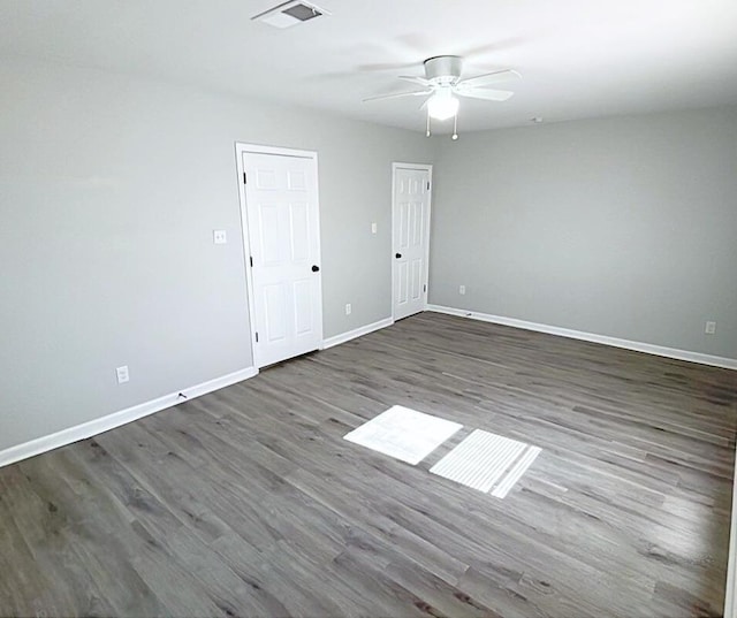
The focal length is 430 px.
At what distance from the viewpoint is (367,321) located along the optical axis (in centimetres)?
561

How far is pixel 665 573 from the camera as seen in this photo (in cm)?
201

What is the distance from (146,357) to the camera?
11.3 feet

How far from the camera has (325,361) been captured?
4.63m

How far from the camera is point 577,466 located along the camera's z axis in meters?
2.81

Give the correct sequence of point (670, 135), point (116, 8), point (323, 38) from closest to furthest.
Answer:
point (116, 8) → point (323, 38) → point (670, 135)

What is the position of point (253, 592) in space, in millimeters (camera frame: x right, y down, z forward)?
(-513, 1267, 1930)

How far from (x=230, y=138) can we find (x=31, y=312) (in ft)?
6.62

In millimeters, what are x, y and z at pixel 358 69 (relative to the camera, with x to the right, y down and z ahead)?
(-65, -1592, 2867)

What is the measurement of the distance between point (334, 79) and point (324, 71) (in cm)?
22

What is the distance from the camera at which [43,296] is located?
287 cm

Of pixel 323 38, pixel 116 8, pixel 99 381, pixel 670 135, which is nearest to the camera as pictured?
pixel 116 8

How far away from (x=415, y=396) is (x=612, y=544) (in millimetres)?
1873

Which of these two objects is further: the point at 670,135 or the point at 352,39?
the point at 670,135

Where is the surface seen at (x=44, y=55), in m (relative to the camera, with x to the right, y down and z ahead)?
(-1.95, -1.53, 2.60)

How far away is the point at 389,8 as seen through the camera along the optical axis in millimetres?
1942

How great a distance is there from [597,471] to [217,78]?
3.74 meters

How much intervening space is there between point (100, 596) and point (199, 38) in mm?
2772

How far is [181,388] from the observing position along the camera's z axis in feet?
12.3

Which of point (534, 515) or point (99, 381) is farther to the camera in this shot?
point (99, 381)

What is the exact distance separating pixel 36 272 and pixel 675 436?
458 cm

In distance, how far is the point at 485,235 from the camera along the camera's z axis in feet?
19.4

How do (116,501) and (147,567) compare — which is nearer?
(147,567)
